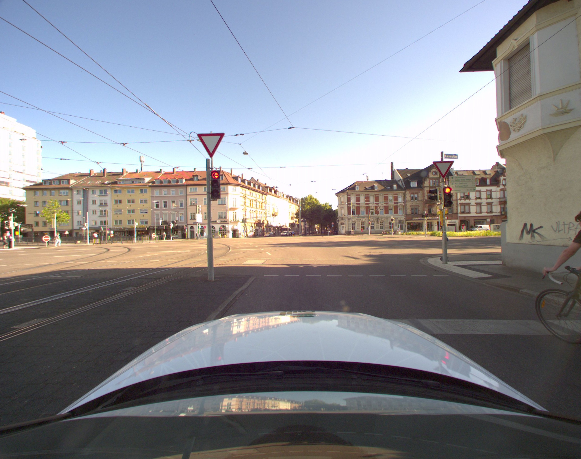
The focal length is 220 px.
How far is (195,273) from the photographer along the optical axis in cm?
730

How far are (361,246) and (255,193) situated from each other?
56068 mm

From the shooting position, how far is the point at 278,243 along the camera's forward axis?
2233cm

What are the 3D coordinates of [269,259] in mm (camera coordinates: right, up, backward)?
(-1190, -1487, -10361)

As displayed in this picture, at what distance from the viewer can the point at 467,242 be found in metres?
19.8

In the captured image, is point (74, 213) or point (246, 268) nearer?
point (246, 268)

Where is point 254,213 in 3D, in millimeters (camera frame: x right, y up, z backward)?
(-12599, 4627, -68088)

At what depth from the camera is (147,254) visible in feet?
47.6

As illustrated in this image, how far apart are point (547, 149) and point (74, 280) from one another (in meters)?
14.3

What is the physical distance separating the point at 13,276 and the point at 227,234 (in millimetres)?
51071

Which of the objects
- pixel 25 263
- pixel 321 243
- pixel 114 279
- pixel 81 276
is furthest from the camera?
pixel 321 243

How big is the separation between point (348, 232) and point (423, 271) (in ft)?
165

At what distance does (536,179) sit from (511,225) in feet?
5.26

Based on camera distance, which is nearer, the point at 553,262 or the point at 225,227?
the point at 553,262

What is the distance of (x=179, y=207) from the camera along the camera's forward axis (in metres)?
58.6

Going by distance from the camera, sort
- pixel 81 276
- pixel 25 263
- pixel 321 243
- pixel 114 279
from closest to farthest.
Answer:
pixel 114 279
pixel 81 276
pixel 25 263
pixel 321 243

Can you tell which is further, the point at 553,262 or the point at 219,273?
the point at 219,273

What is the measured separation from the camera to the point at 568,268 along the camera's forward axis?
2847 millimetres

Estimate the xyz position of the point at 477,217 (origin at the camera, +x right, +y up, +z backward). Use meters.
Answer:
(47.71, 2.65, -56.84)

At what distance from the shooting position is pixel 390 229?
57.6m

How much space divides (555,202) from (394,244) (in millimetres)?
12439

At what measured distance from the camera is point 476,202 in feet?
187

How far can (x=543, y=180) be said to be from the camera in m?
6.43
